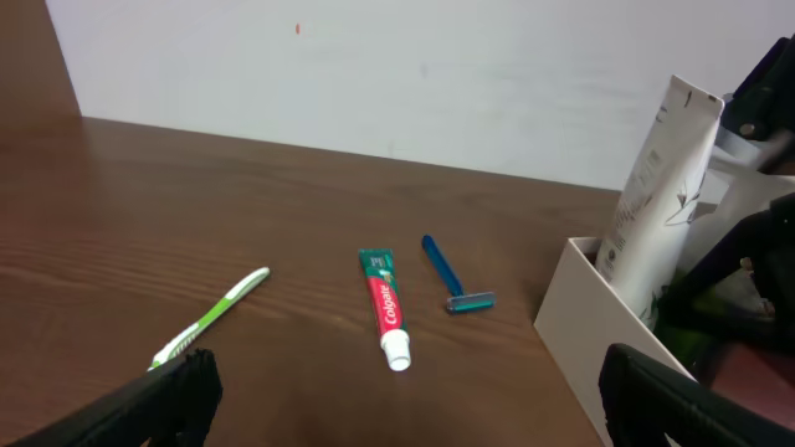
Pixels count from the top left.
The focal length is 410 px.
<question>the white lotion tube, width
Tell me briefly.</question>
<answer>Measured across, the white lotion tube comes to 0.041 meters.</answer>
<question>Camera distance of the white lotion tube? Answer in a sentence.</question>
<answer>Relative to the camera, the white lotion tube sits at a depth of 0.240 meters.</answer>
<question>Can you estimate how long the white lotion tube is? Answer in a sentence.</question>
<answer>Based on the photo, the length of the white lotion tube is estimated at 0.128 meters.</answer>
